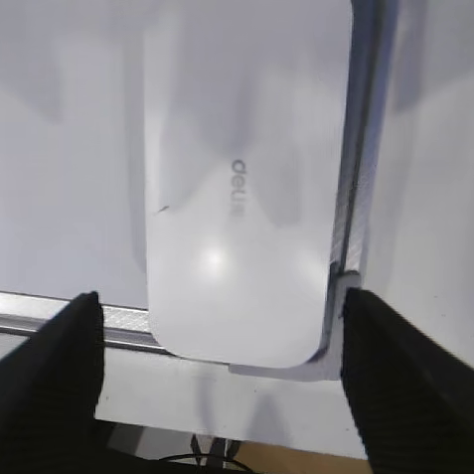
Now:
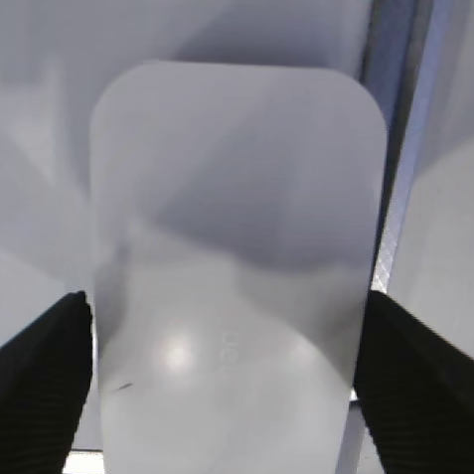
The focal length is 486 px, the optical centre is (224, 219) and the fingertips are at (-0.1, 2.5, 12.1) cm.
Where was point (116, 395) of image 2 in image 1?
[157, 216]
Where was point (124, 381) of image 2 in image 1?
[163, 204]
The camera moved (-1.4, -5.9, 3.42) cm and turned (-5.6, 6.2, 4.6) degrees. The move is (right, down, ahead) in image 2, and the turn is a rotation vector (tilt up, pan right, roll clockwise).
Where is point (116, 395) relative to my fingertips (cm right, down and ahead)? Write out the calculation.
Same point in image 1: (157, 216)
Lens distortion: small
Without the rotation = (157, 216) rotated by (5.6, -6.2, -4.6) degrees = (100, 175)
Shift in y = 175 - 395 = -220 px
Pixels from centre = 175 - 219 = -44 px
Depth = (focal length * move down - pixels from centre * move ahead) / shift = (486 * (-5.9) - (-44) * 3.42) / (-220) = (-2867.4 - (-150.48)) / (-220) = -2716.92 / (-220) = 12.3 cm
Right of the camera = (x - centre x) * depth / focal length = (116 - 224) * 12.3 / 486 = -2.7 cm
Down from the camera = (y - centre y) * depth / focal length = (395 - 219) * 12.3 / 486 = 4.5 cm
From the fingertips = (right, down, depth) - fingertips = (-2.7, 4.5, 12.3) - (-0.1, 2.5, 12.1) = (-2.6, 2.0, 0.2) cm
Between the fingers? no
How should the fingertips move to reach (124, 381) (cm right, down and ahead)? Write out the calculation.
Same point in image 1: (163, 204)
Lens distortion: small
Without the rotation = (163, 204) rotated by (5.6, -6.2, -4.6) degrees = (105, 163)
Shift in y = 163 - 381 = -218 px
Pixels from centre = 163 - 219 = -56 px
Depth = (focal length * move down - pixels from centre * move ahead) / shift = (486 * (-5.9) - (-56) * 3.42) / (-218) = (-2867.4 - (-191.52)) / (-218) = -2675.88 / (-218) = 12.3 cm
Right of the camera = (x - centre x) * depth / focal length = (124 - 224) * 12.3 / 486 = -2.5 cm
Down from the camera = (y - centre y) * depth / focal length = (381 - 219) * 12.3 / 486 = 4.1 cm
From the fingertips = (right, down, depth) - fingertips = (-2.5, 4.1, 12.3) - (-0.1, 2.5, 12.1) = (-2.4, 1.6, 0.2) cm
Between the fingers? maybe
